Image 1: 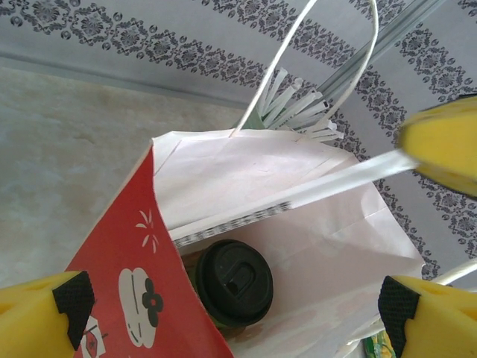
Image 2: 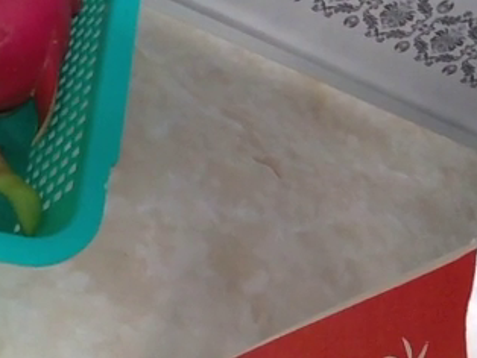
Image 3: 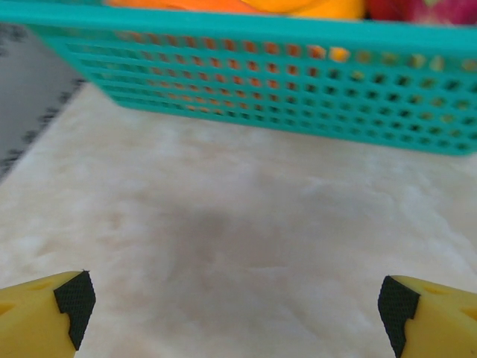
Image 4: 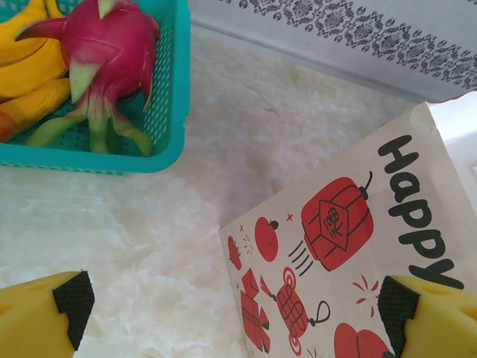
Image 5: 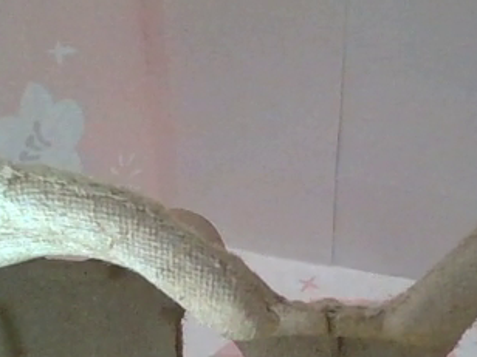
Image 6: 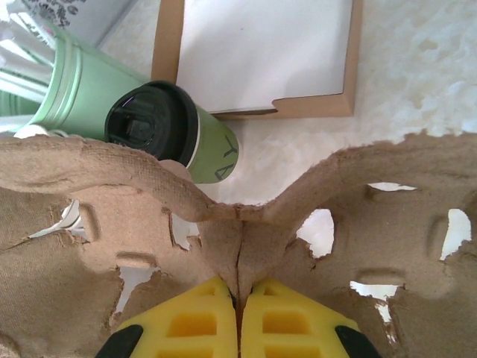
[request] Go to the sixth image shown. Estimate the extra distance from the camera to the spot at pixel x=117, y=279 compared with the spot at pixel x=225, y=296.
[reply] 4.0 cm.
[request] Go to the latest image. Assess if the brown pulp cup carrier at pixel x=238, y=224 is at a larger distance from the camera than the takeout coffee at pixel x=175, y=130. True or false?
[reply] False.
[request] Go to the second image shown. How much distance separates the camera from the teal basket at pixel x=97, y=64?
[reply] 33.5 cm.
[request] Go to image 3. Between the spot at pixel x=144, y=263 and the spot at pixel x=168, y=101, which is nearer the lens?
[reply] The spot at pixel x=144, y=263.
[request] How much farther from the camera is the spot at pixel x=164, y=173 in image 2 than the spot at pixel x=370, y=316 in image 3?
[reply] 29.0 cm.
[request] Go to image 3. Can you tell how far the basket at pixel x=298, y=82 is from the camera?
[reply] 15.8 cm.
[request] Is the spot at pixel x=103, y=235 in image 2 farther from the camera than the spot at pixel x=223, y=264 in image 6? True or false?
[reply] True.
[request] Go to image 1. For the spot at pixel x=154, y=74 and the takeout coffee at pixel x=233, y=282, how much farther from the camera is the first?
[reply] 28.0 cm.
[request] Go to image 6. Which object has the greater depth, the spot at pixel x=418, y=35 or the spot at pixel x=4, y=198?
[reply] The spot at pixel x=418, y=35.
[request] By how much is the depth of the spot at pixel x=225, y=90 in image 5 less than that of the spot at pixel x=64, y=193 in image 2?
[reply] 7.7 cm.
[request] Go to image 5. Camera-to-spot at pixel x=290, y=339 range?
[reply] 7.8 cm.
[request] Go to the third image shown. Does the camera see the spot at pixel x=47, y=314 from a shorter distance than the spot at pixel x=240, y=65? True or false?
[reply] True.
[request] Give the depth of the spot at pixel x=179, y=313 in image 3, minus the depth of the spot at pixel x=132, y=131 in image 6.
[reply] -7.4 cm.
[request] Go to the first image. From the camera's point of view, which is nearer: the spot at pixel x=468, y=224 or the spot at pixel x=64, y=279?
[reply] The spot at pixel x=64, y=279.
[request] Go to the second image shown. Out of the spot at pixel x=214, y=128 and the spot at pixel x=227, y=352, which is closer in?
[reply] The spot at pixel x=227, y=352.
